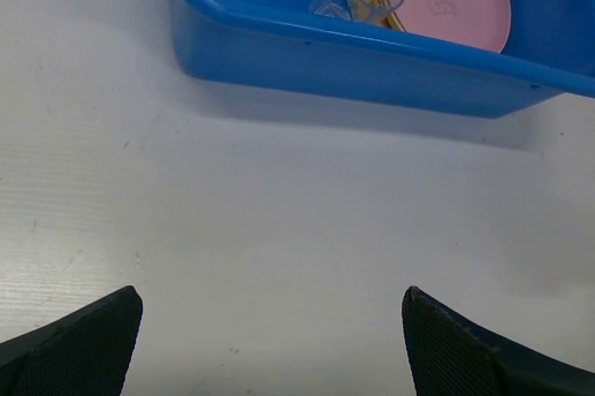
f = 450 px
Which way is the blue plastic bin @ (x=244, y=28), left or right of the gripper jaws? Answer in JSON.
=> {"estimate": "left"}
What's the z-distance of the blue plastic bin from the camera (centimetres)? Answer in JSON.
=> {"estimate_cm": 32}
